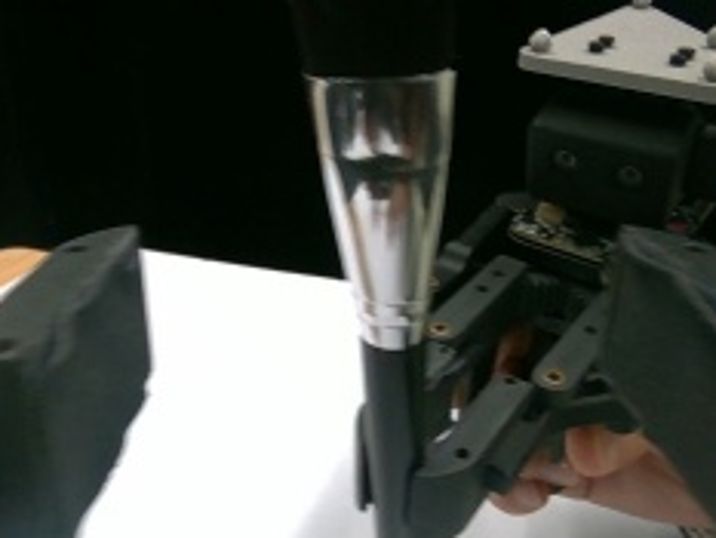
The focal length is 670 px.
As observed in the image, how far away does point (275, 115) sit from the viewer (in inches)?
42.06

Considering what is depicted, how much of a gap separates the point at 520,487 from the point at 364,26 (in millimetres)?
202

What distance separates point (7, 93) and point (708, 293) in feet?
4.629

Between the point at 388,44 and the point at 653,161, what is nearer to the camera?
the point at 388,44

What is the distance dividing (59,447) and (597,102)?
0.596 feet

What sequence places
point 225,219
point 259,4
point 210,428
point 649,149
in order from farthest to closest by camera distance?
1. point 225,219
2. point 259,4
3. point 210,428
4. point 649,149

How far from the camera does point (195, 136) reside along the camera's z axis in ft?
3.737

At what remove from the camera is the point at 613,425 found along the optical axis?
16.7 centimetres

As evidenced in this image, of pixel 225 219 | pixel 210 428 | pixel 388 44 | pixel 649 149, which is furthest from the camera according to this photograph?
pixel 225 219

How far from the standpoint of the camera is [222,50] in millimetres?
1070

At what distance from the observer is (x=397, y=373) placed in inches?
4.69

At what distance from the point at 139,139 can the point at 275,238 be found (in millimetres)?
309

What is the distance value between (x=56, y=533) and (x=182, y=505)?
0.859 ft

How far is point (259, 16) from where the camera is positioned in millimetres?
1028

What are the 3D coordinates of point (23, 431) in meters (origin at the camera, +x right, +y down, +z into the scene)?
(-0.036, 0.017, 0.068)

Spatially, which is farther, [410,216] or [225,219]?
[225,219]

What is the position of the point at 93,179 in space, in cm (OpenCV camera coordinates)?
(-50.4, -17.0, 125.4)

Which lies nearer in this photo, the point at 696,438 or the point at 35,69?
the point at 696,438

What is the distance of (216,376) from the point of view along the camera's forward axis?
0.421 meters

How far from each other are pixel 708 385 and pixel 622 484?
17.0cm

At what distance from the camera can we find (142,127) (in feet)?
3.849

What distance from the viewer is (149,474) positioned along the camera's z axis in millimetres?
334

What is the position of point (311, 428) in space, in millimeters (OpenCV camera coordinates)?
(-27, 91, 376)
